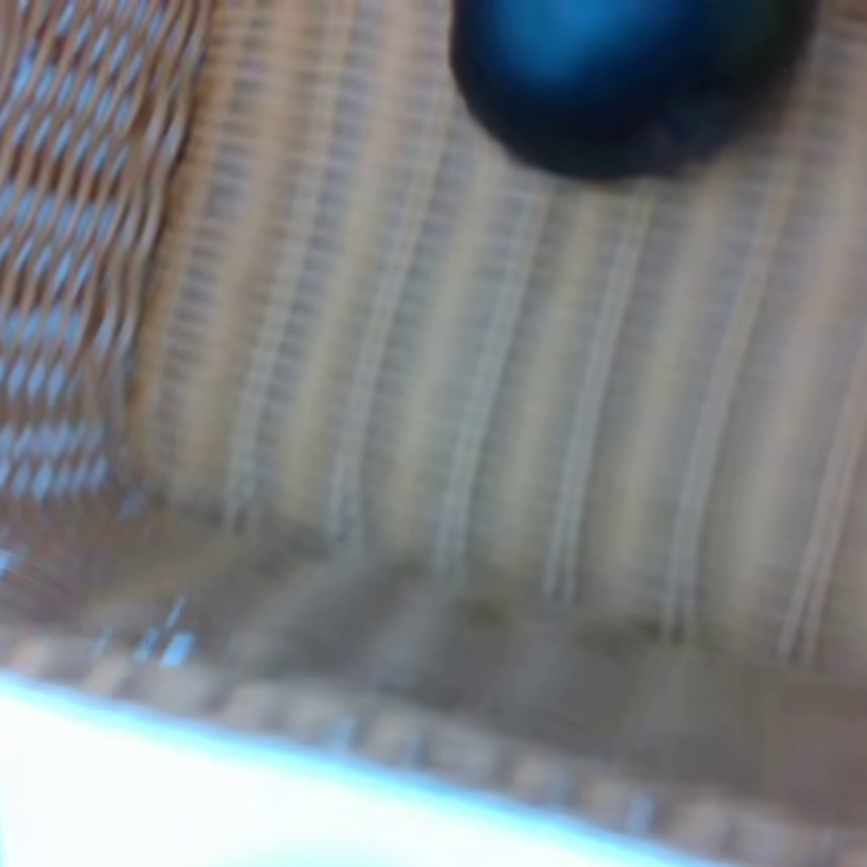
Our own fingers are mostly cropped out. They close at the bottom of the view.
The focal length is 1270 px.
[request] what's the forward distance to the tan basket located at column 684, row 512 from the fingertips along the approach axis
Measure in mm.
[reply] Estimated 133 millimetres.
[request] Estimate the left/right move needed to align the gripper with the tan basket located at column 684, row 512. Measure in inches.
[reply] Approximately 1.7 inches to the right.
